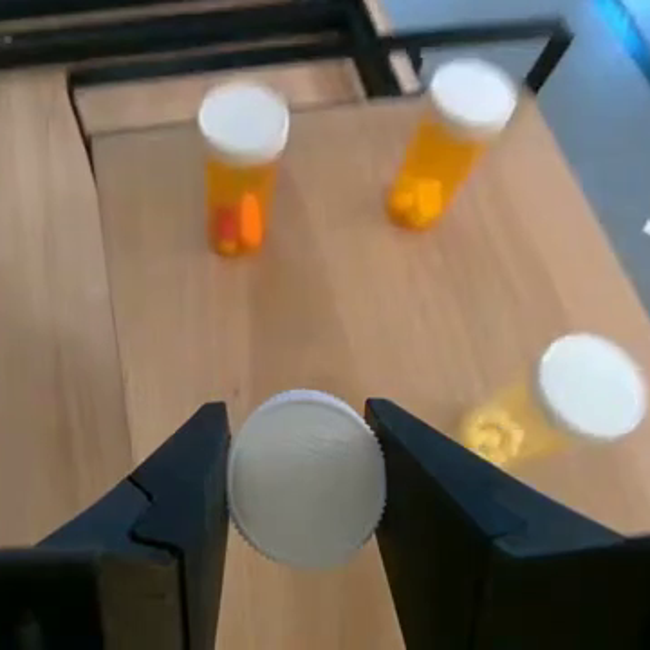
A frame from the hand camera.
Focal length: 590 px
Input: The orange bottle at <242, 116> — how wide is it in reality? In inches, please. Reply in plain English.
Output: The width across the orange bottle at <242, 116> works out to 0.9 in.
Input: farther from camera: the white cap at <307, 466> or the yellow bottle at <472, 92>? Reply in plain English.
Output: Of the two, the white cap at <307, 466> and the yellow bottle at <472, 92>, the farther is the yellow bottle.
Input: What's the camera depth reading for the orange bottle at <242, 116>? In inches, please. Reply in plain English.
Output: Along the camera's viewing axis, the orange bottle at <242, 116> is 6.7 in out.
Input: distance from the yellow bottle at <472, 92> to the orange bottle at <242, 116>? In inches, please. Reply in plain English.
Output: A straight line from the yellow bottle at <472, 92> to the orange bottle at <242, 116> would be 2.8 in long.
